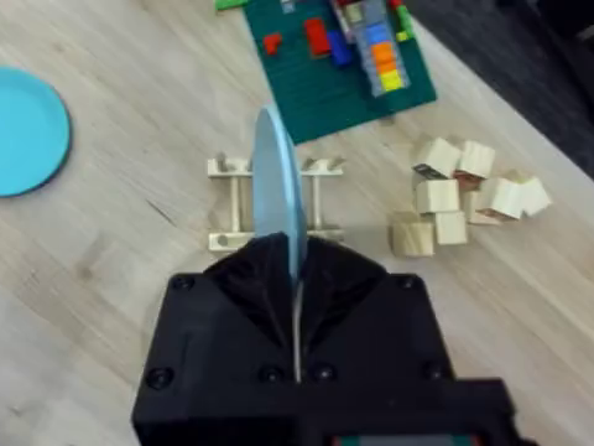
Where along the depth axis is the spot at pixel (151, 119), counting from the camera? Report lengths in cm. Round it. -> 42 cm.
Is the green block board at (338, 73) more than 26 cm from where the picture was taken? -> Yes.
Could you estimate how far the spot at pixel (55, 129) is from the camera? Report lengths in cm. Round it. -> 40 cm.
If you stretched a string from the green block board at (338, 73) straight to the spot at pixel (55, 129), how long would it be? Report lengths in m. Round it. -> 0.27 m.
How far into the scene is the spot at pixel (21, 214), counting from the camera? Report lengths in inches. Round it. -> 16 in.
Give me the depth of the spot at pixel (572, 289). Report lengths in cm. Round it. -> 48 cm.
